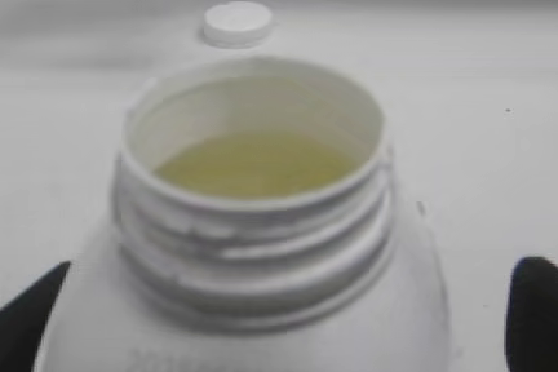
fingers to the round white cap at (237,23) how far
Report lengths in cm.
26.5 cm
